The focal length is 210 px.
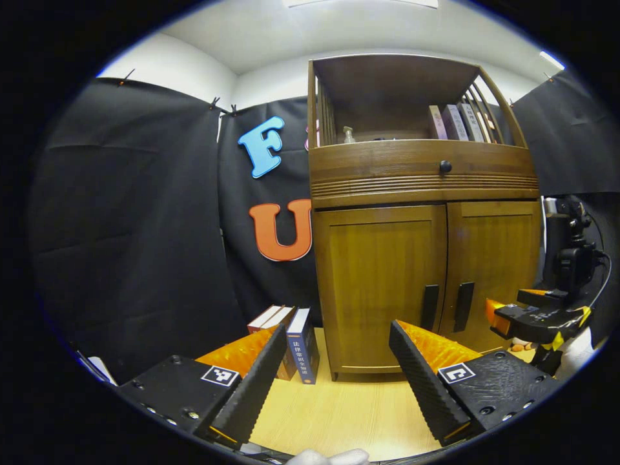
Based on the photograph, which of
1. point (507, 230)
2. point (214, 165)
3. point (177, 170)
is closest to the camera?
point (507, 230)

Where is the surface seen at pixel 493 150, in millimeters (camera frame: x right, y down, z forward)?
(375, -205, 274)

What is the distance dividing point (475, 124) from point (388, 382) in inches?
37.98

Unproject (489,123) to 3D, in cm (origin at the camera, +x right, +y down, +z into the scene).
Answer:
(51.7, -39.0, 35.6)

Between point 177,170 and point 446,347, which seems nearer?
point 446,347

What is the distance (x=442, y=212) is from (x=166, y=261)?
899 mm

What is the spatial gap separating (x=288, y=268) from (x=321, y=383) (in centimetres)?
55.9

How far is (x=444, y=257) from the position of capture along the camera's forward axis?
34.4 cm

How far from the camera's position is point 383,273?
384 millimetres

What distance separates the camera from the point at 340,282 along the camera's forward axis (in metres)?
0.411

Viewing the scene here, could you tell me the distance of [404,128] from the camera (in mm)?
636

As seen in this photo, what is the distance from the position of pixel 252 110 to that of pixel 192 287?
3.345 feet

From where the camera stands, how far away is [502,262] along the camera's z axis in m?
0.297

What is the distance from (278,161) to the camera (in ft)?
2.881

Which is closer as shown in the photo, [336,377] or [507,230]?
[507,230]

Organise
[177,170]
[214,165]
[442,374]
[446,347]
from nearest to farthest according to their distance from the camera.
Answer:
[442,374] → [446,347] → [177,170] → [214,165]

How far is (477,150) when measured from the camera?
28.9 centimetres

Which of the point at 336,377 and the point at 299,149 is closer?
the point at 336,377

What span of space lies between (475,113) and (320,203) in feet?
2.079

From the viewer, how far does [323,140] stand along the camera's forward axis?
49.0cm

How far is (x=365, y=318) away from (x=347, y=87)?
80.3 cm

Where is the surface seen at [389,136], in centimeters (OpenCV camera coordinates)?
(28.6, -41.5, 65.9)

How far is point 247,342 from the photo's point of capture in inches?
4.47
